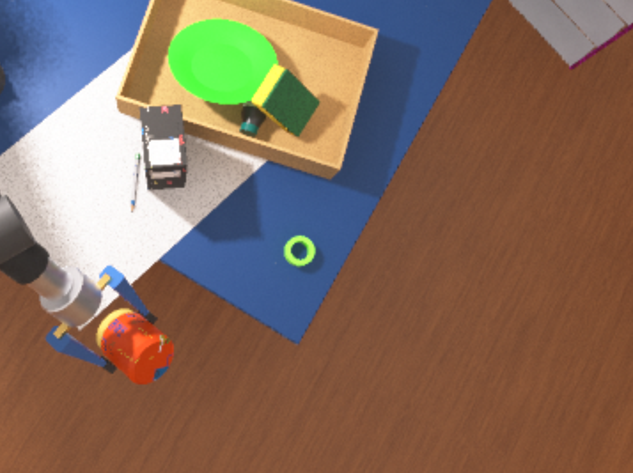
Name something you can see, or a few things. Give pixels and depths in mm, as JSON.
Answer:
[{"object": "sponge", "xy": [286, 100], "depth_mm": 1164}, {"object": "jar", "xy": [135, 346], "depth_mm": 980}, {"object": "plate", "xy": [220, 61], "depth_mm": 1201}, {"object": "box", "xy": [164, 146], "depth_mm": 1043}]

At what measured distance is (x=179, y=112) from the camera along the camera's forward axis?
1.05 metres

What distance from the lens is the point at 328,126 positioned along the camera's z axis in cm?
125.8

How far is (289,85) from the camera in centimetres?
115.6

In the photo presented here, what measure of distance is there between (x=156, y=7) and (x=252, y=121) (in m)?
0.26

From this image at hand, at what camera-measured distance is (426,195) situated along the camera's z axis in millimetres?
2203

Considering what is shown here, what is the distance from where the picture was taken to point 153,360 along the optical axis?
1000mm

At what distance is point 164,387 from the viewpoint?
6.459 ft

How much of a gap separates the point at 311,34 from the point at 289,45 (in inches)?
1.77

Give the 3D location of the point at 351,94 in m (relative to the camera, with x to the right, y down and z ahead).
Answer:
(0.061, -0.251, 1.259)

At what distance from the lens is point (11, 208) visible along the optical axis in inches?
30.70

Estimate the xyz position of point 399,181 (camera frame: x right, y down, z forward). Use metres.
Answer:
(0.248, -0.169, 2.193)

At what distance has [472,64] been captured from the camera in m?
2.30
